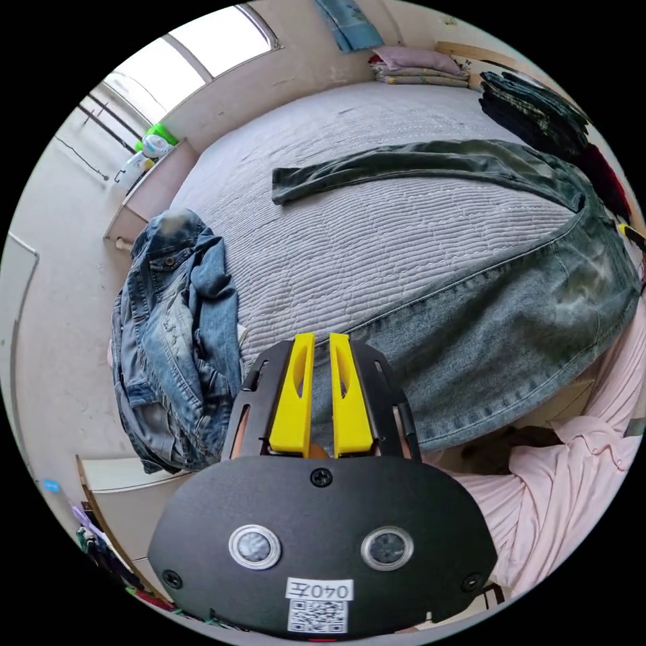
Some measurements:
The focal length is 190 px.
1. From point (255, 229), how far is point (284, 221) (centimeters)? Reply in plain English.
Point (284, 221) lies at a distance from point (255, 229) of about 7.6 centimetres.
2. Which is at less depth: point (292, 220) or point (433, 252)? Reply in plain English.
Comparing point (292, 220) with point (433, 252), the nearer to the camera is point (433, 252).
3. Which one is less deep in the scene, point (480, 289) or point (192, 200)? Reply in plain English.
Between point (480, 289) and point (192, 200), the one more in the foreground is point (480, 289).
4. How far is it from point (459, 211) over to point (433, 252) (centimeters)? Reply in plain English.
Measured in 3D, the distance from point (459, 211) to point (433, 252) is 11.4 centimetres.
